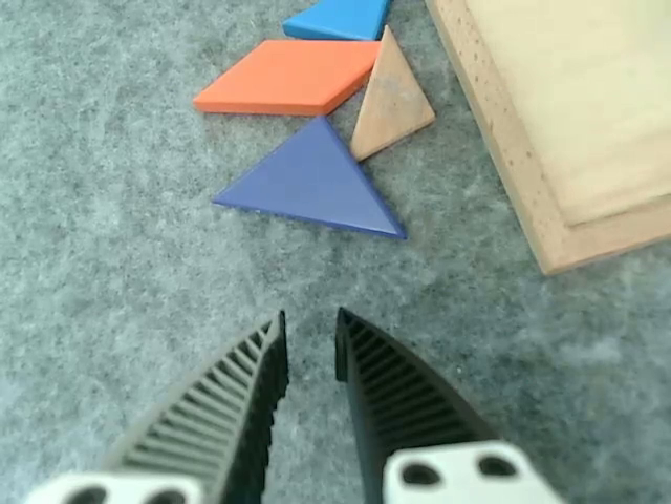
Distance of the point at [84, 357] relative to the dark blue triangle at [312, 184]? About 9.9 cm apart.
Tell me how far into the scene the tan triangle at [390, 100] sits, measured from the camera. It's roughly 15.8 cm from the lens.
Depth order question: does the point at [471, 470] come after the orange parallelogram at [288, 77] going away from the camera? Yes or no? No
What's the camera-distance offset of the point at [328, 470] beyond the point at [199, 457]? It's 6.3 cm farther away.
